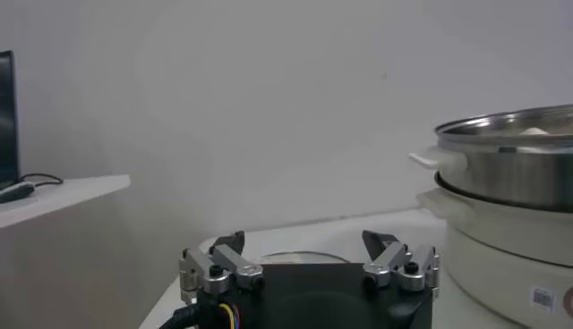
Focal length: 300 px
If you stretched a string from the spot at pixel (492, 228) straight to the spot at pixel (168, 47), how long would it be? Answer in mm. It's about 680 millimetres.
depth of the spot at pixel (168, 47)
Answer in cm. About 65.2 centimetres from the camera.
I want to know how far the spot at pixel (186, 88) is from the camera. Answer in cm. Its depth is about 67.0 centimetres.
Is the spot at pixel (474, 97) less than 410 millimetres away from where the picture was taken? No.
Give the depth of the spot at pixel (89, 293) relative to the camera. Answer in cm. Around 78.9 centimetres.
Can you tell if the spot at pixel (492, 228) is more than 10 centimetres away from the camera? Yes.
